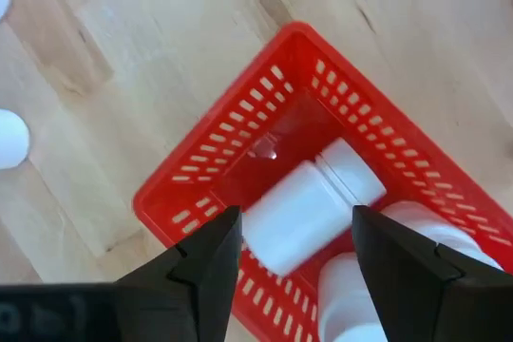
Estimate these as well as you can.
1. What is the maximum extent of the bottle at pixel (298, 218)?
7.0 centimetres
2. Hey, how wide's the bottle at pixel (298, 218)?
3.9 centimetres
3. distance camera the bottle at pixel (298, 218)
15.2 centimetres
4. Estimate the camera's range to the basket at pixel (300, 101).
18.2 centimetres
